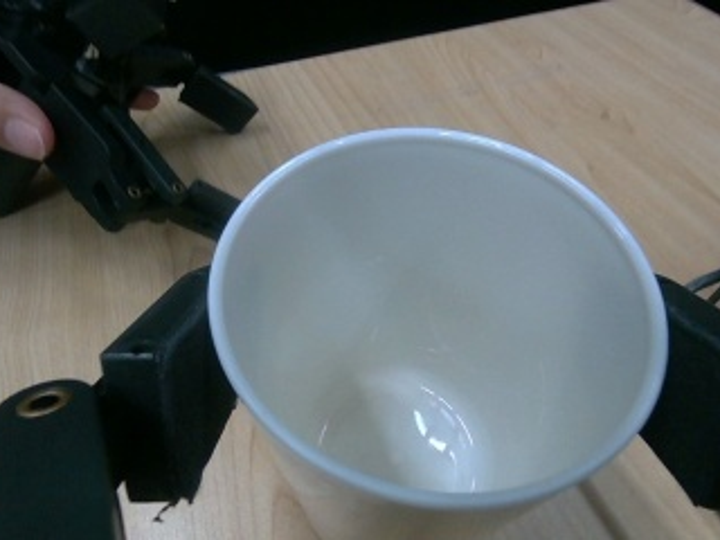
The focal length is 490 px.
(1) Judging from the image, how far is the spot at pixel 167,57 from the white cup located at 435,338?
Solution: 8.5 in
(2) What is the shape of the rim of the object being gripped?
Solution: Round
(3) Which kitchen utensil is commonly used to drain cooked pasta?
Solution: A colander
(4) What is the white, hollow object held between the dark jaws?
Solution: A cup
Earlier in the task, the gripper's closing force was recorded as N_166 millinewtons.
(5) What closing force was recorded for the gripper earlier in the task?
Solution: N_166 millinewtons
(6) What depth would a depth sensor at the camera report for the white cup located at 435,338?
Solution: 5.4 in
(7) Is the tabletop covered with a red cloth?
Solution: No
